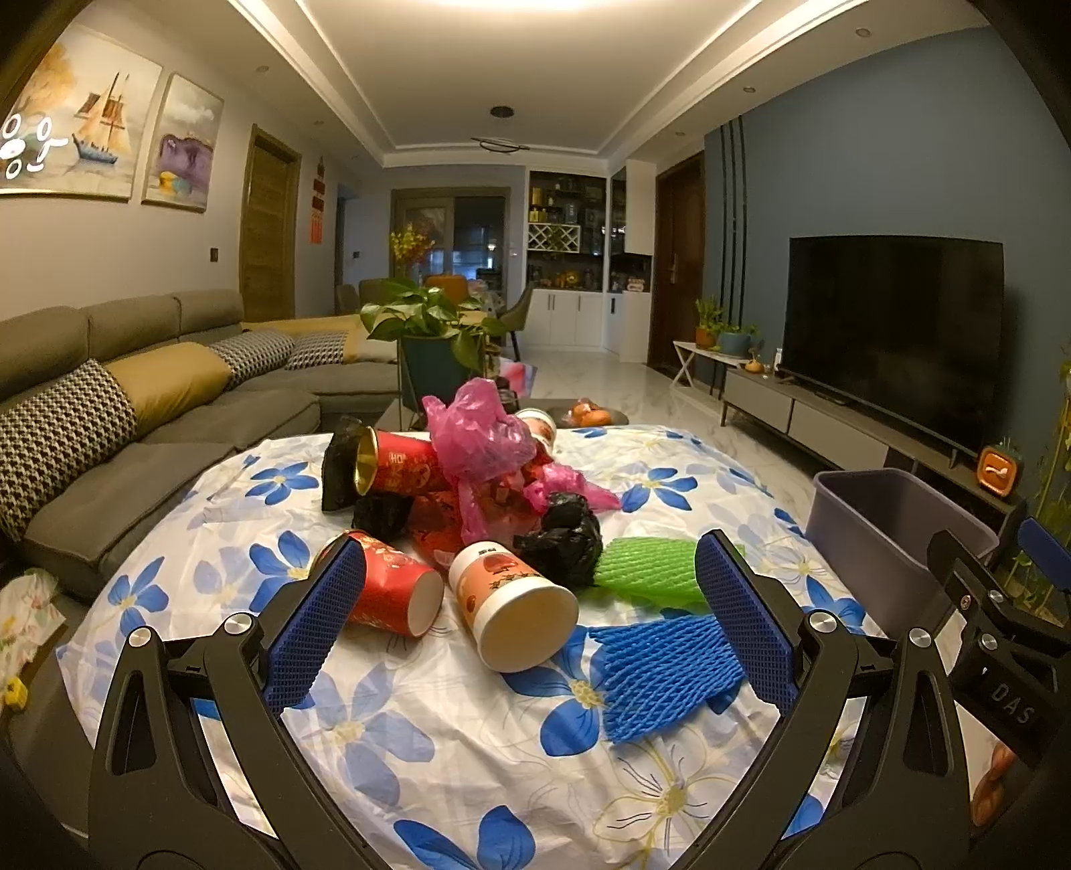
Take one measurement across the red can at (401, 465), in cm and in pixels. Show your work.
True size ~ 5.3 cm
Opposite edges: (401, 494), (402, 435)
Size in the image = sqrt((402 - 401)**2 + (494 - 435)**2) = 59 px
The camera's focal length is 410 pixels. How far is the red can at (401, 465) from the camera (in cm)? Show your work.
Depth = focal length * true size / size in the image = 410 * 5.3 / 59 = 36.8 cm
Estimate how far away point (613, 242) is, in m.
4.746
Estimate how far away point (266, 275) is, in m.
2.647
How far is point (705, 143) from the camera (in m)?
2.892
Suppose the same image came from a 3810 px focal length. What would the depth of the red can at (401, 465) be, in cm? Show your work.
Depth = focal length * true size / size in the image = 3810 * 5.3 / 59 = 342.3 cm
